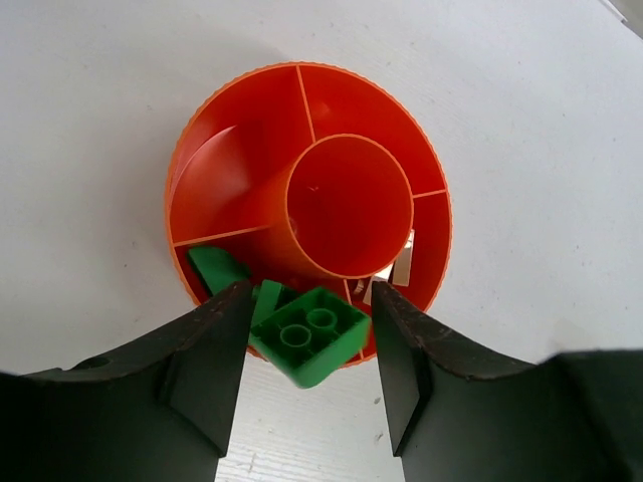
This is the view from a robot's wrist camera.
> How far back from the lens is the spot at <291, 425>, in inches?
In camera coordinates, the spot at <291, 425> has a depth of 10.7 in.
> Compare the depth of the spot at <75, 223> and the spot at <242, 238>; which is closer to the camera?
For the spot at <75, 223> versus the spot at <242, 238>, closer to the camera is the spot at <242, 238>.
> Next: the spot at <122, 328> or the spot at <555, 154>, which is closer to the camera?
In the comparison between the spot at <122, 328> and the spot at <555, 154>, the closer to the camera is the spot at <122, 328>.
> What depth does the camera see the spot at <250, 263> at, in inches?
The spot at <250, 263> is at a depth of 8.1 in.
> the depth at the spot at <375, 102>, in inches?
The distance from the camera to the spot at <375, 102> is 8.3 in.
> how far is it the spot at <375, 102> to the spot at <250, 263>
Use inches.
The segment joining the spot at <375, 102> and the spot at <250, 263> has a length of 4.3 in.
